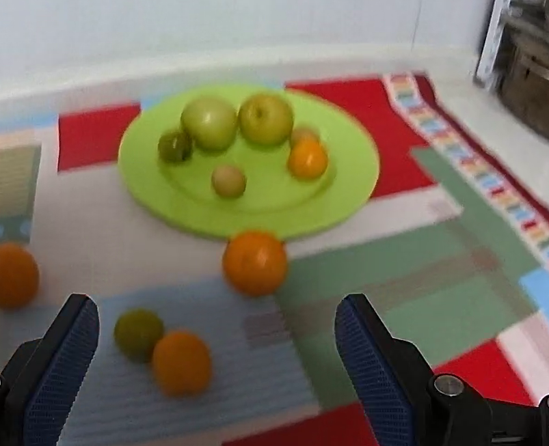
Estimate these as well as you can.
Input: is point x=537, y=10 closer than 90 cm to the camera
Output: Yes.
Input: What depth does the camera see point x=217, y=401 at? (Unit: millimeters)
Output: 209 mm.
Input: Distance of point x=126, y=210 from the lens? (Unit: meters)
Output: 0.307 m.
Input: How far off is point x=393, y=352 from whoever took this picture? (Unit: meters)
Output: 0.092 m.
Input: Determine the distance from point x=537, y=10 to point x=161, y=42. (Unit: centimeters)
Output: 51.5 cm.
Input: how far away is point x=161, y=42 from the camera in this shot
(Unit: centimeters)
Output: 38.8 cm.
